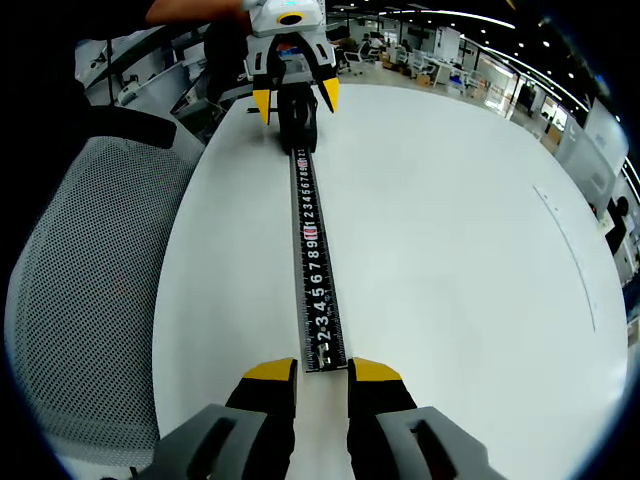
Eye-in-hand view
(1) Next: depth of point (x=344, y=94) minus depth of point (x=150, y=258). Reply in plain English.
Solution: Subtracting the depth of point (x=150, y=258) from that of point (x=344, y=94) gives 7.3 inches.
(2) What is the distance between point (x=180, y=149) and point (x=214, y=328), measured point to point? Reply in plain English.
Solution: The distance from point (x=180, y=149) to point (x=214, y=328) is 11.5 inches.
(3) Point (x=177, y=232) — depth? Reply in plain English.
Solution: Point (x=177, y=232) sits 7.5 inches from the camera.
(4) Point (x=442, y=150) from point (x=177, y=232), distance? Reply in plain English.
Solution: Point (x=177, y=232) lies at a distance from point (x=442, y=150) of about 14.2 inches.
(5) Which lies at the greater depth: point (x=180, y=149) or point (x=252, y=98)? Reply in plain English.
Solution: Ranking point (x=180, y=149) and point (x=252, y=98) by depth, the farther comes out as point (x=252, y=98).
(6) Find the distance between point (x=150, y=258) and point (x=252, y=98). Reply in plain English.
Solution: Measured in 3D, the distance from point (x=150, y=258) to point (x=252, y=98) is 17.8 inches.
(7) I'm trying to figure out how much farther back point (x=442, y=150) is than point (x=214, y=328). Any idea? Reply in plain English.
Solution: Along the depth axis, point (x=442, y=150) lies beyond point (x=214, y=328) by 4.2 inches.
